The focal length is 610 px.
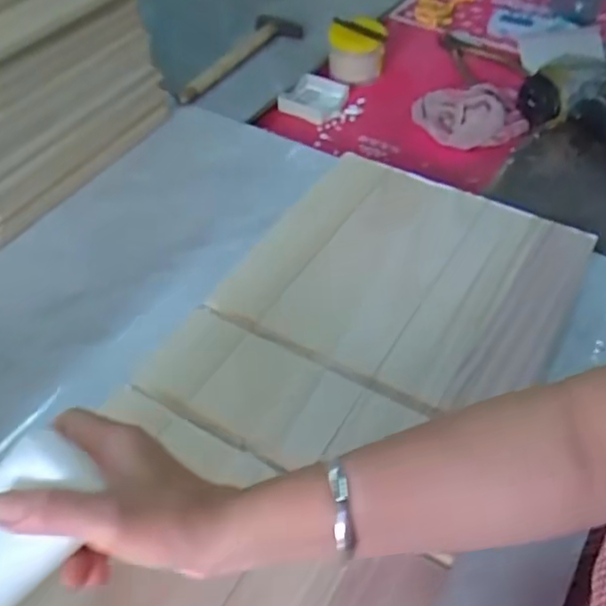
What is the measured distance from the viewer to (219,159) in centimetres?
72.2

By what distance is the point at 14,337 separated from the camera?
1.737 ft

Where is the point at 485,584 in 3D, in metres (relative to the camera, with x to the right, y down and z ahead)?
(0.120, 0.185, 0.403)

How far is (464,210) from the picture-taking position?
646 mm

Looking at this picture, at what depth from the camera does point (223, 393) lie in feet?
1.630

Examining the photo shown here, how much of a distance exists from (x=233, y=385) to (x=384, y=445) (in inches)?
6.81

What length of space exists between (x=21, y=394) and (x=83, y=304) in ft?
0.328

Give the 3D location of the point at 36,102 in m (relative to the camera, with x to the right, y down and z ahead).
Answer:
(-0.262, -0.198, 0.605)

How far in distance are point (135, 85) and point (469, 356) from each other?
1.620 feet

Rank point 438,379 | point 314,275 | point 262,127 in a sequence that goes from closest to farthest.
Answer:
point 438,379, point 314,275, point 262,127

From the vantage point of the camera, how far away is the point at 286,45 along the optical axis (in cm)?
89.5

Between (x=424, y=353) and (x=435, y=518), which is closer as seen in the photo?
(x=435, y=518)

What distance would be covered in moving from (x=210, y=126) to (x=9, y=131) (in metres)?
0.245

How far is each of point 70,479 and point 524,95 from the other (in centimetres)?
68.5

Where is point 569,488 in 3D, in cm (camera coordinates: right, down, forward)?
(14.8, 10.3, 34.0)

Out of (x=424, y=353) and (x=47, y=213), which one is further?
(x=47, y=213)

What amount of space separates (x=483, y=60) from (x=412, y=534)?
0.792 metres

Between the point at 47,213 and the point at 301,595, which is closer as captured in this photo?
the point at 301,595

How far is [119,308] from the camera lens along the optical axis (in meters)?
0.573

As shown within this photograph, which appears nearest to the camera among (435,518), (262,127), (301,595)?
(435,518)

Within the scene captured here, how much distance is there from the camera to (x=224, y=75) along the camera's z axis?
83.1 centimetres

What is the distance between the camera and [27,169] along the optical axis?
2.061 ft

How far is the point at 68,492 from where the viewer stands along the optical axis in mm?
314
